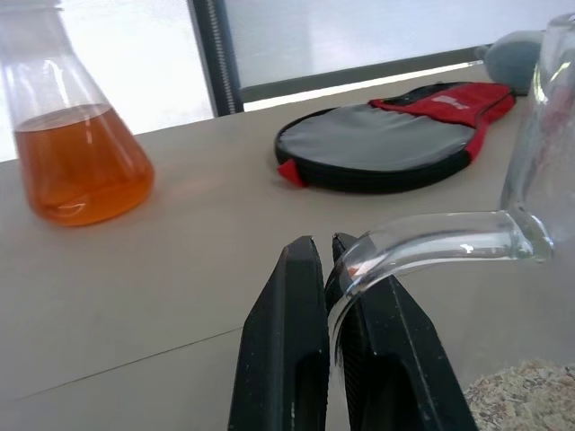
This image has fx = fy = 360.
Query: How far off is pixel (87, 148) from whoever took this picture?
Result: Around 25.7 cm.
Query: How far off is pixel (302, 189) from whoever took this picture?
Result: Around 28.3 cm.
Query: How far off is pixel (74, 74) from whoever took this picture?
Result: Around 25.9 cm.
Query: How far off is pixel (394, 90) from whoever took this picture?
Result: Around 48.3 cm.
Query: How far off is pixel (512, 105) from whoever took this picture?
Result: Around 36.8 cm.
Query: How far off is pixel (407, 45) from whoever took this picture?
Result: Around 72.3 cm.
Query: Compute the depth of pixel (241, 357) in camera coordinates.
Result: Around 6.2 cm.
